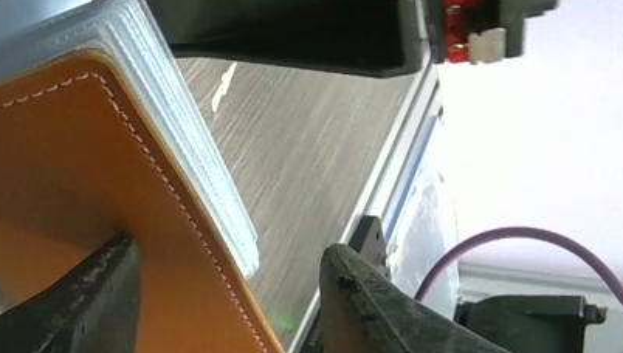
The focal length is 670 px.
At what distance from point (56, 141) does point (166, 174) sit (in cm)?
2.2

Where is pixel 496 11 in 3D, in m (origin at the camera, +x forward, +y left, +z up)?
(0.127, -0.034, 0.030)

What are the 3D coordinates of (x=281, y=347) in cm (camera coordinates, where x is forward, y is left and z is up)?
(16.7, 0.8, -4.3)

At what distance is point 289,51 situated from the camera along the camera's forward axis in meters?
0.151

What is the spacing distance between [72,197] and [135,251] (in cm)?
1.8

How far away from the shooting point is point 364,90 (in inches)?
18.01

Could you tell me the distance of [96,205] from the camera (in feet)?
0.453

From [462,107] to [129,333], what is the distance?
554mm

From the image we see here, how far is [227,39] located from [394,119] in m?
0.374

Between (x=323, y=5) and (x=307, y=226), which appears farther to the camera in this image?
(x=307, y=226)

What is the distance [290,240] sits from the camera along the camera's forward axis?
1.176 ft

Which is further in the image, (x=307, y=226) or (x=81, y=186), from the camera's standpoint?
(x=307, y=226)

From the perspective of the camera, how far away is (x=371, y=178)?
1.565 ft

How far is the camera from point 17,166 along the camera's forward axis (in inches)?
5.22

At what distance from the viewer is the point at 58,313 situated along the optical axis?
0.308 feet

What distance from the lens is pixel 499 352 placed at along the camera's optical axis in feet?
0.283

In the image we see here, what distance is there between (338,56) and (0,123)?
0.235ft

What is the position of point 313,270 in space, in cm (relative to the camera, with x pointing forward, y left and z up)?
(39.1, 0.0, -5.4)

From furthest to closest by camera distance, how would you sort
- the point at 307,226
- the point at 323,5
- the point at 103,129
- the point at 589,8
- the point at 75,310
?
the point at 589,8
the point at 307,226
the point at 323,5
the point at 103,129
the point at 75,310

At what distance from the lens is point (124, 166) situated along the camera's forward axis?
12.9 cm

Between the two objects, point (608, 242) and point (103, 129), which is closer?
point (103, 129)

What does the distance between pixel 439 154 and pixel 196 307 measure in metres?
0.504

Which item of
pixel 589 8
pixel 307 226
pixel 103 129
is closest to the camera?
pixel 103 129
